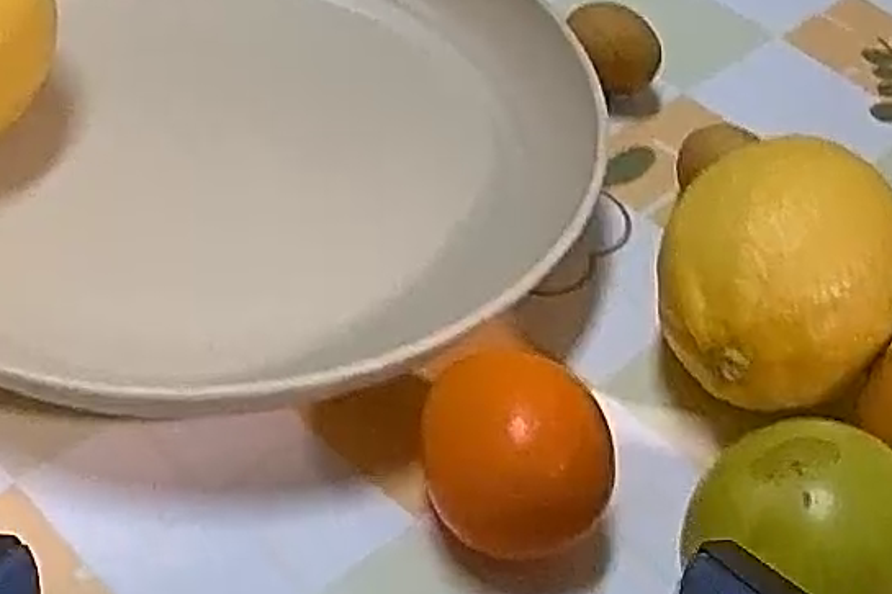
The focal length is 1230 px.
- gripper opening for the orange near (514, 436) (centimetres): 3.6
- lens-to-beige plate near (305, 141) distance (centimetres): 30.4
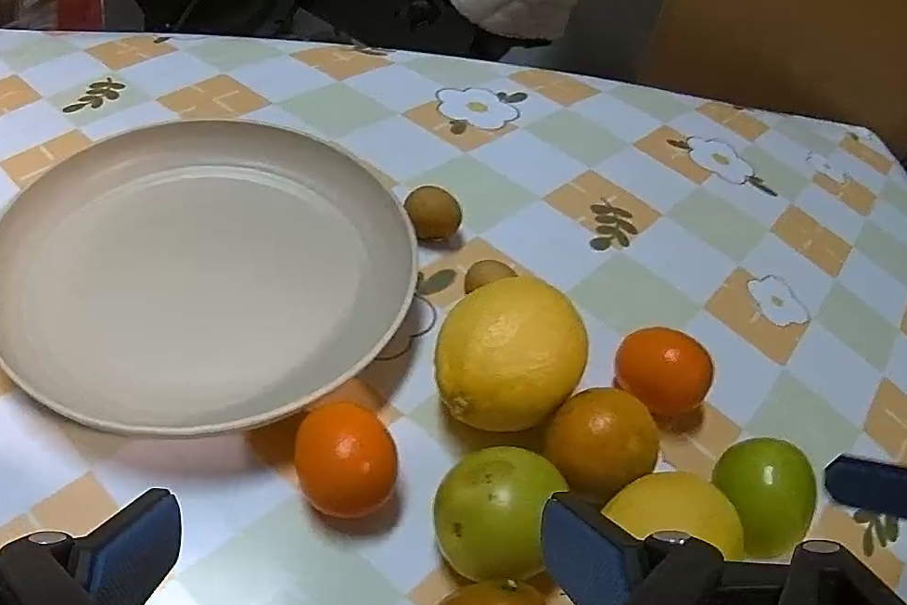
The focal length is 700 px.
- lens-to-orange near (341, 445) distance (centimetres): 23.0
